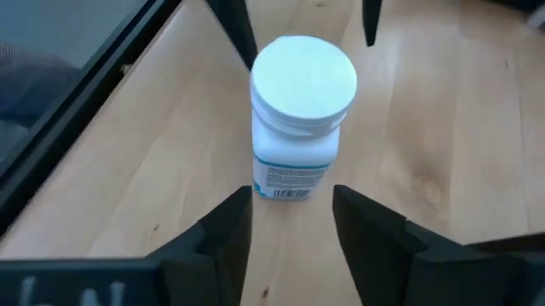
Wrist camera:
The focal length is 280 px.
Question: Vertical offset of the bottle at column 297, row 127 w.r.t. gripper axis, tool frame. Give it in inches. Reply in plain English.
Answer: About 1.2 in up.

